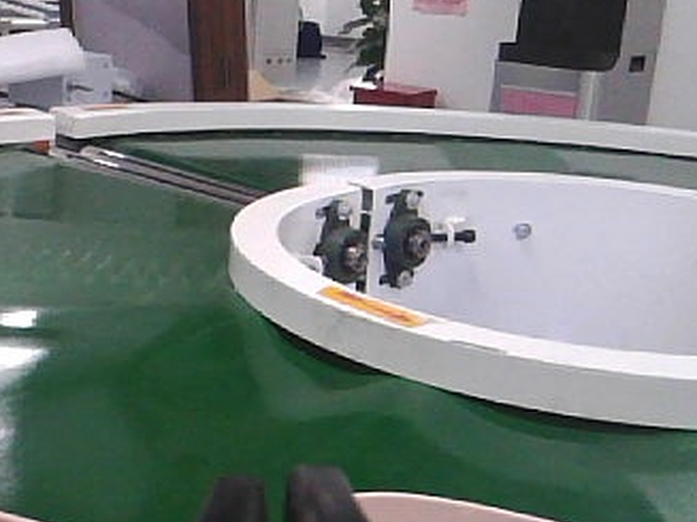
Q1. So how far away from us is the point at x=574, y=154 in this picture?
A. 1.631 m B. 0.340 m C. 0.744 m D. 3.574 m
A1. A. 1.631 m

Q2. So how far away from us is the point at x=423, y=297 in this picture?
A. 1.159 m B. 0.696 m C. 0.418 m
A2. A. 1.159 m

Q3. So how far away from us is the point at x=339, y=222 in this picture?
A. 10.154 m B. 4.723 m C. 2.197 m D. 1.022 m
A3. D. 1.022 m

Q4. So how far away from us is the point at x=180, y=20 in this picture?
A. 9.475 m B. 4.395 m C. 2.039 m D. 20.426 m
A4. C. 2.039 m

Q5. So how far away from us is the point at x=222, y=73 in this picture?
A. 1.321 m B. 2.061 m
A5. B. 2.061 m

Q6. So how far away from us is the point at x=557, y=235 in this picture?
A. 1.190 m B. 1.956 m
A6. A. 1.190 m

